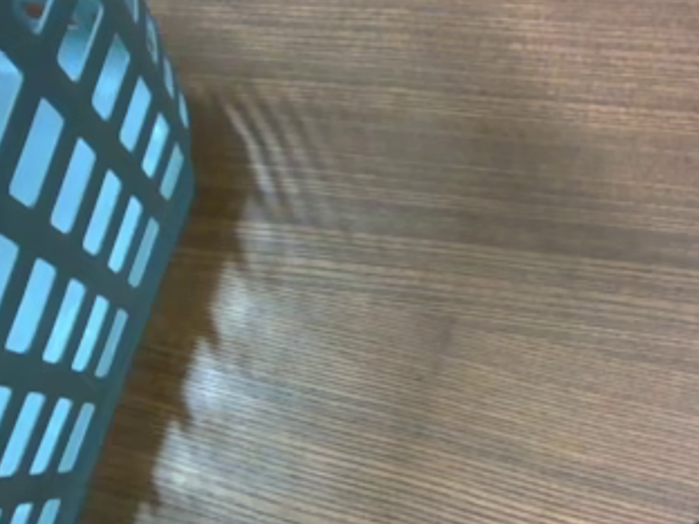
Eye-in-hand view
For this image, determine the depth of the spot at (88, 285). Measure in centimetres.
Its depth is about 23.4 centimetres.
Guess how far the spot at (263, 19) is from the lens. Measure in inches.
Maybe 14.2 inches.
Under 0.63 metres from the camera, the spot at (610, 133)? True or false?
true
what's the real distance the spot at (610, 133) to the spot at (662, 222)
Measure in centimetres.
My estimate is 4.4 centimetres.
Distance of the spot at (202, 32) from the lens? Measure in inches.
The spot at (202, 32) sits about 14.3 inches away.
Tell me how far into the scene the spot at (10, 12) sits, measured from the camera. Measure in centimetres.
About 16.6 centimetres.
